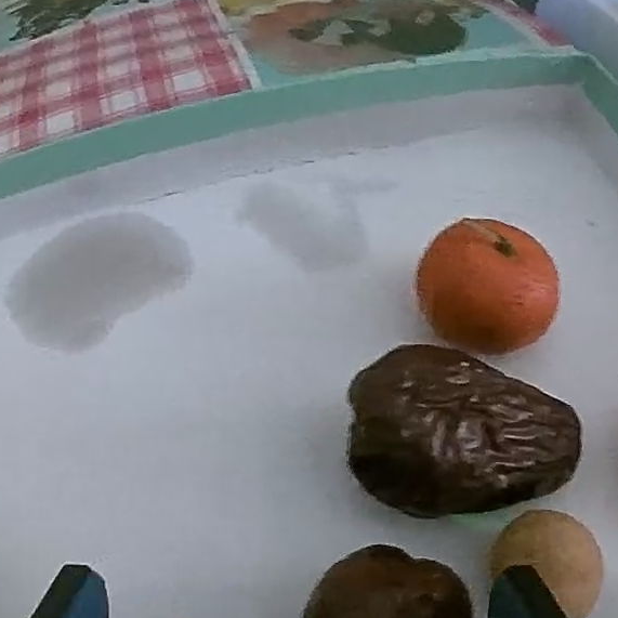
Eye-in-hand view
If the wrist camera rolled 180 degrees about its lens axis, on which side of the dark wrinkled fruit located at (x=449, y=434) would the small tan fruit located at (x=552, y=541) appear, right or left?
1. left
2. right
1.
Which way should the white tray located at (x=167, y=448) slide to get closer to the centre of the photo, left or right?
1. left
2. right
2.
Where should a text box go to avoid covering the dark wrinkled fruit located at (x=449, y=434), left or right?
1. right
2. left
2.
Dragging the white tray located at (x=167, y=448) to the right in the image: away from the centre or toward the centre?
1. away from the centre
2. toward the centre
2.
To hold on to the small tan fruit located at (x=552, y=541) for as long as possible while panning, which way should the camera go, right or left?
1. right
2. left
1.
